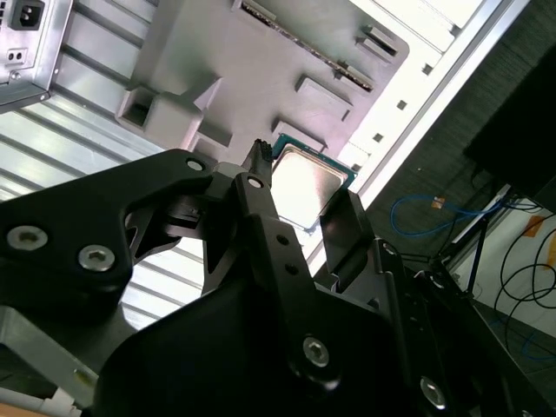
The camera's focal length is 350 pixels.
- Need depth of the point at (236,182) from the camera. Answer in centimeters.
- around 11.1 centimeters
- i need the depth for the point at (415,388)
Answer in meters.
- around 0.069 meters
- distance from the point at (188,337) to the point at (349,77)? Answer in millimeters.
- around 295 millimeters
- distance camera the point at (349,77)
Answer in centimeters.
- around 31.0 centimeters
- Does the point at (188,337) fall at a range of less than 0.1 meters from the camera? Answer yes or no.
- yes
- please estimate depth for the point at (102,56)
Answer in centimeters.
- around 32.5 centimeters
